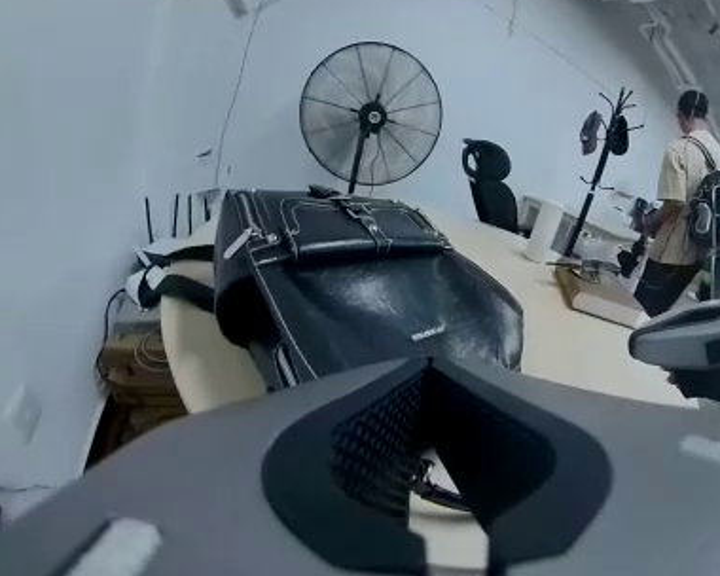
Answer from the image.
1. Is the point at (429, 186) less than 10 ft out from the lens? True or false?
True
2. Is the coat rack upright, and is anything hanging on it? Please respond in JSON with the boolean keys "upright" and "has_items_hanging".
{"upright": true, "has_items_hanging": true}
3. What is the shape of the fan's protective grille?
Round, like a disc.
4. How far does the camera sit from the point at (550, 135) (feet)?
About 6.0 ft
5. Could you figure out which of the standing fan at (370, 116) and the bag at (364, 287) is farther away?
The standing fan
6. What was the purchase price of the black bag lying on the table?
The price of the bag cannot be determined from the photo.
